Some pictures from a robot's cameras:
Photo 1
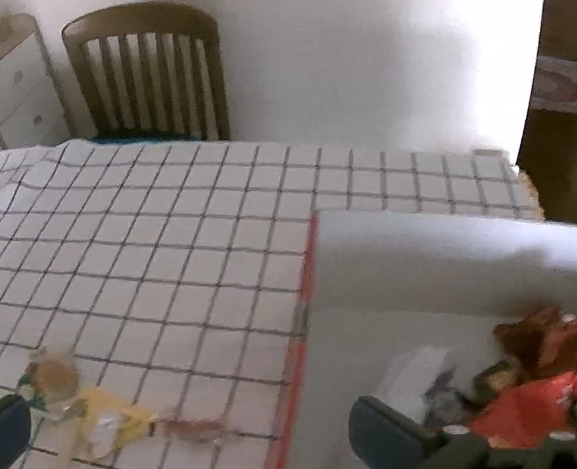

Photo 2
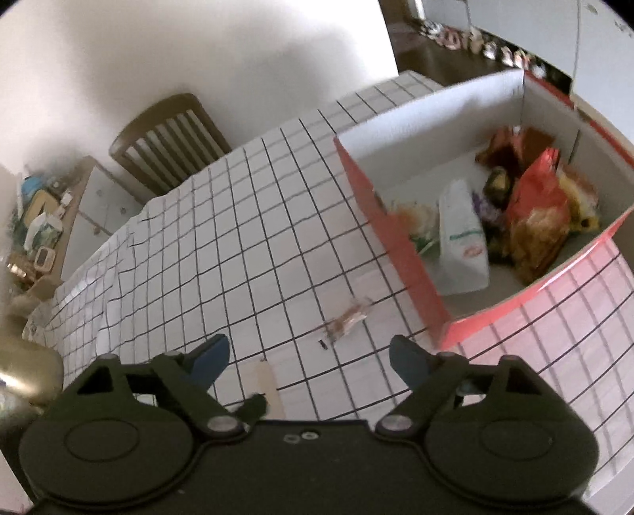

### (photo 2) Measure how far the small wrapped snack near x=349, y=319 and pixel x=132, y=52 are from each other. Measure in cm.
108.6 cm

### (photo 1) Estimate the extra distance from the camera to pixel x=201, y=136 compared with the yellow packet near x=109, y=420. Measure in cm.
92.2 cm

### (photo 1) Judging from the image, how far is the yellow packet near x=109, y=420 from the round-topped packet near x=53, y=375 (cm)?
7.1 cm

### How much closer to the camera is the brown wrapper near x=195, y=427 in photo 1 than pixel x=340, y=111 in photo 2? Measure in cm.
11.2 cm

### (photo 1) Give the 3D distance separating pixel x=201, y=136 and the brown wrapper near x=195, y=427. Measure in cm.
99.4 cm

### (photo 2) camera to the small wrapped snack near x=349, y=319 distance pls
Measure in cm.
29.0 cm

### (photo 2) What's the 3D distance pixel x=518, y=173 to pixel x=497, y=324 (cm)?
17.6 cm

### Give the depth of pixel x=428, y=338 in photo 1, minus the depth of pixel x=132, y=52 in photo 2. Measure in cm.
-25.3 cm

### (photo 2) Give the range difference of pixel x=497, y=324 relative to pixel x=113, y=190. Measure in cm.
-73.6 cm

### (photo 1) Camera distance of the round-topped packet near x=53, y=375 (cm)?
35.3 cm

